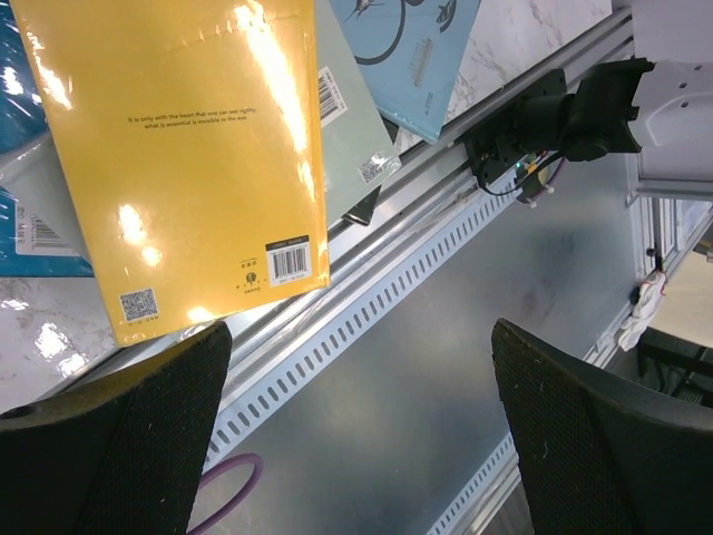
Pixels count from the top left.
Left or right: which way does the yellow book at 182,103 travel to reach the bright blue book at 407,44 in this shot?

right

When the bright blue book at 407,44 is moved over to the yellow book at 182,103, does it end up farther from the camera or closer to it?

closer

